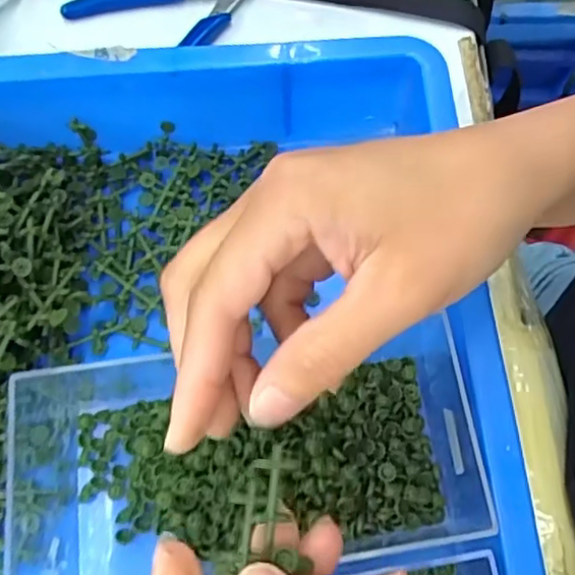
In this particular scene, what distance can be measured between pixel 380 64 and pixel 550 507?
0.781 ft

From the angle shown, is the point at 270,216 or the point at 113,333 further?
the point at 113,333

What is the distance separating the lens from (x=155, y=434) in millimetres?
318

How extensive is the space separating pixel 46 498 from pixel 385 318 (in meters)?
0.20

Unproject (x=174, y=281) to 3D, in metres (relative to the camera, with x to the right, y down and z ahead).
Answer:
(-0.039, -0.003, 0.230)

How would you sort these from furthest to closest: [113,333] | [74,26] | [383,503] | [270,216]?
[74,26]
[113,333]
[383,503]
[270,216]

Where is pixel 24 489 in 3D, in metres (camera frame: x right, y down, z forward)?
(-0.120, 0.091, 0.314)

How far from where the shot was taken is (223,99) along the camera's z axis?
1.102 ft

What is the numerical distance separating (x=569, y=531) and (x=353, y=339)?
193 mm

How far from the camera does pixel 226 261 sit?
0.664 feet

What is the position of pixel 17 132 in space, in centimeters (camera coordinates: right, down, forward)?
(-14.1, -8.3, 34.5)

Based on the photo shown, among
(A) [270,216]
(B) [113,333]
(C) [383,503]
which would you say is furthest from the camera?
(B) [113,333]

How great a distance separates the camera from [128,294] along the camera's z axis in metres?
0.34

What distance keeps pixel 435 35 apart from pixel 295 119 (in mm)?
126

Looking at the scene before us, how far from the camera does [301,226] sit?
19.8cm

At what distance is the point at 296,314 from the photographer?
0.838 feet

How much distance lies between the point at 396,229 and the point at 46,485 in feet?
0.73

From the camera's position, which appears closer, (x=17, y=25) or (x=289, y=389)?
(x=289, y=389)

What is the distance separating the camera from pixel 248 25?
16.15 inches

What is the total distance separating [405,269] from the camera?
0.20 meters

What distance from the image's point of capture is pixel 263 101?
339 mm

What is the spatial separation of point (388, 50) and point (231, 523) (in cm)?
24.0
